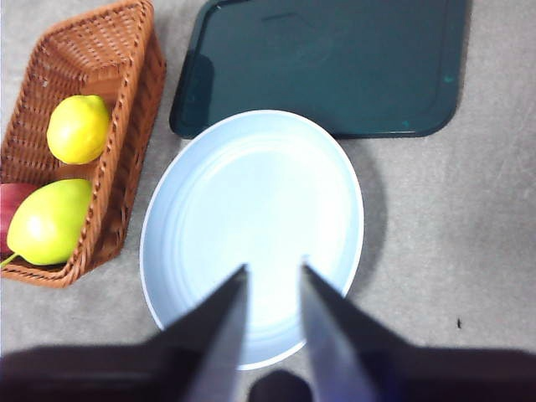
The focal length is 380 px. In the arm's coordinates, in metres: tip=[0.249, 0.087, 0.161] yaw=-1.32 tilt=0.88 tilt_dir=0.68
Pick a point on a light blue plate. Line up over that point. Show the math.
Light blue plate: pixel (251, 218)
Spot straight below the gripper: (379, 329)
Error right in the image ≈ -0.096 m
Error up in the image ≈ 0.090 m
Image right, in the arm's axes = (cos(yaw), sin(yaw)) = (cos(-1.32), sin(-1.32)) = (0.248, -0.969)
Image up, in the arm's axes = (-sin(yaw), cos(yaw)) = (0.969, 0.248)
Move = error right * image right + error up * image up = -0.096 * (0.248, -0.969) + 0.090 * (0.969, 0.248) = (0.063, 0.115) m
Target = tip + move = (0.249, 0.087) + (0.063, 0.115) = (0.312, 0.202) m
Distance to move = sqrt(0.063^2 + 0.115^2) = 0.131 m
Lined up to begin with (within 0.02 m)? 0.131 >= 0.02, so no
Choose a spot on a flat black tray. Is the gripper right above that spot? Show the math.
Flat black tray: pixel (336, 58)
Spot straight below the gripper: (379, 329)
Error right in the image ≈ -0.010 m
Error up in the image ≈ 0.215 m
Image right, in the arm's axes = (cos(yaw), sin(yaw)) = (cos(-1.32), sin(-1.32)) = (0.248, -0.969)
Image up, in the arm's axes = (-sin(yaw), cos(yaw)) = (0.969, 0.248)
Move = error right * image right + error up * image up = -0.010 * (0.248, -0.969) + 0.215 * (0.969, 0.248) = (0.206, 0.063) m
Target = tip + move = (0.249, 0.087) + (0.206, 0.063) = (0.455, 0.150) m
Distance to move = sqrt(0.206^2 + 0.063^2) = 0.215 m
Lined up (within 0.02 m)? 0.215 >= 0.02, so no
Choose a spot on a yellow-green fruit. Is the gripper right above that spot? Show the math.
Yellow-green fruit: pixel (48, 221)
Spot straight below the gripper: (379, 329)
Error right in the image ≈ -0.254 m
Error up in the image ≈ 0.087 m
Image right, in the arm's axes = (cos(yaw), sin(yaw)) = (cos(-1.32), sin(-1.32)) = (0.248, -0.969)
Image up, in the arm's axes = (-sin(yaw), cos(yaw)) = (0.969, 0.248)
Move = error right * image right + error up * image up = -0.254 * (0.248, -0.969) + 0.087 * (0.969, 0.248) = (0.021, 0.268) m
Target = tip + move = (0.249, 0.087) + (0.021, 0.268) = (0.270, 0.355) m
Distance to move = sqrt(0.021^2 + 0.268^2) = 0.269 m
Lined up (within 0.02 m)? 0.269 >= 0.02, so no
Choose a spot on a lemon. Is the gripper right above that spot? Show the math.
Lemon: pixel (78, 128)
Spot straight below the gripper: (379, 329)
Error right in the image ≈ -0.259 m
Error up in the image ≈ 0.187 m
Image right, in the arm's axes = (cos(yaw), sin(yaw)) = (cos(-1.32), sin(-1.32)) = (0.248, -0.969)
Image up, in the arm's axes = (-sin(yaw), cos(yaw)) = (0.969, 0.248)
Move = error right * image right + error up * image up = -0.259 * (0.248, -0.969) + 0.187 * (0.969, 0.248) = (0.117, 0.297) m
Target = tip + move = (0.249, 0.087) + (0.117, 0.297) = (0.366, 0.384) m
Distance to move = sqrt(0.117^2 + 0.297^2) = 0.319 m
Lined up (within 0.02 m)? 0.319 >= 0.02, so no
